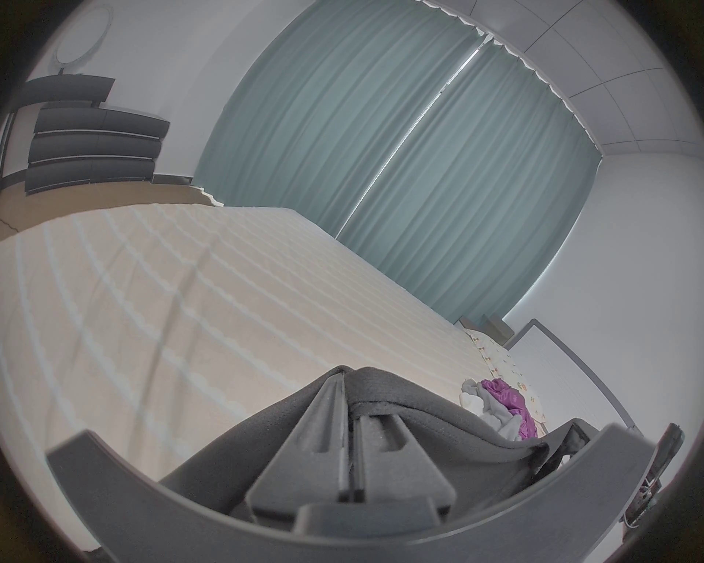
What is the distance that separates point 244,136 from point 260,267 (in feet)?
5.399

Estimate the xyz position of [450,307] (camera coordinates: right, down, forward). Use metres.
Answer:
(0.860, 0.229, 1.540)

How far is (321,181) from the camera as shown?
1339 mm

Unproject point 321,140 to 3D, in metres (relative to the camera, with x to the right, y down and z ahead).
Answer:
(-0.232, -1.071, 1.232)

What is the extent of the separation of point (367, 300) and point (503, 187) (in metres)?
1.456

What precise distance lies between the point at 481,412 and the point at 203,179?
2551 mm

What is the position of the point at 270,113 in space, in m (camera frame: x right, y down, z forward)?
(-0.680, -1.411, 1.186)

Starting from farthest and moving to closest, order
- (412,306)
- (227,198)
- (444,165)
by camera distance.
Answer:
1. (227,198)
2. (444,165)
3. (412,306)

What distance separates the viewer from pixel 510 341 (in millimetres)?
1241

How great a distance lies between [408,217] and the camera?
1.344 metres

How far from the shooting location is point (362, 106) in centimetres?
110.3

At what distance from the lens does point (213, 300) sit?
28.2 cm

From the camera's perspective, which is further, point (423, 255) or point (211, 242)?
point (423, 255)

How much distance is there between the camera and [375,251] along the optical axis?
1467 millimetres

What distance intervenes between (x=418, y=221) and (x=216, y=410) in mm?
1475

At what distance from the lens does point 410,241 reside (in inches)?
55.24

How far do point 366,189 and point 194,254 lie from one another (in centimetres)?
124.8

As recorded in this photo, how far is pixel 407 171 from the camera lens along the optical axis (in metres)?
1.232

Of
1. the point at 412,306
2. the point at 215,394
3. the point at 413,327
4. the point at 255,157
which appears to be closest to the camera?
the point at 215,394

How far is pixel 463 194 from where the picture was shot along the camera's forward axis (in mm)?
1221

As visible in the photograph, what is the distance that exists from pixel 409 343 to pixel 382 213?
104.3cm

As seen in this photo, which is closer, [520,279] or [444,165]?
[444,165]
